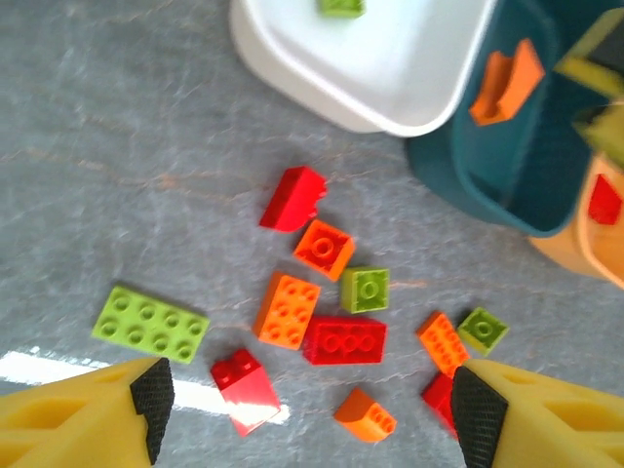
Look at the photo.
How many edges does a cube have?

12 edges

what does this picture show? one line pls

A wrist or gripper camera view of colourful toy bricks spread over a grey surface next to several plastic containers.

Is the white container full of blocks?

No, only one green block is visible in it.

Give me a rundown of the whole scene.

Red, orange and green toy building blocks are scattered on a grey, marble-like surface. Along the top and right are a white, a dark teal and an orange container, each with at least one block or piece inside. Yellow gripper fingers with black pads show at the bottom corners.

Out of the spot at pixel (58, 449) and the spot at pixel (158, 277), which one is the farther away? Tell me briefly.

It's the spot at pixel (158, 277).

